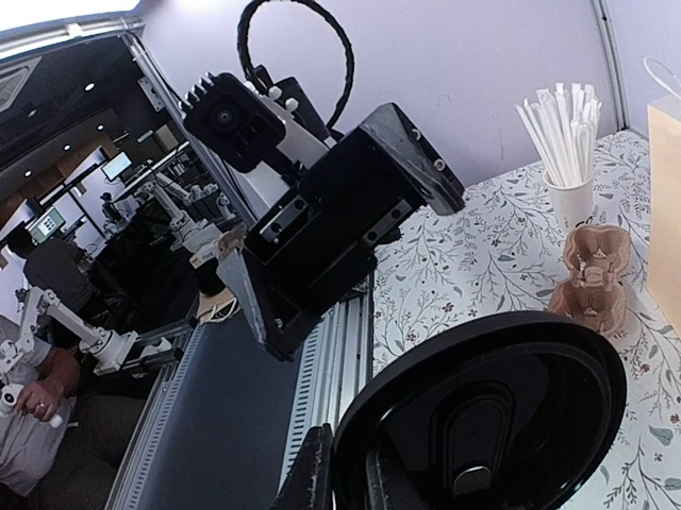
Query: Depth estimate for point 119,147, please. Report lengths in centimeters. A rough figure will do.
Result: 358 cm
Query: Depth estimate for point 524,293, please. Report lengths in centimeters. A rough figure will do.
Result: 51 cm
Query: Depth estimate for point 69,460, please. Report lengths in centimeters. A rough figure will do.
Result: 65 cm
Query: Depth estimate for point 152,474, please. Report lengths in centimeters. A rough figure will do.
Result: 55 cm
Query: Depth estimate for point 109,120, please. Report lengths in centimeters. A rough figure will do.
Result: 366 cm
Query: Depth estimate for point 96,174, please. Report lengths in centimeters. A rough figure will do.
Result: 330 cm
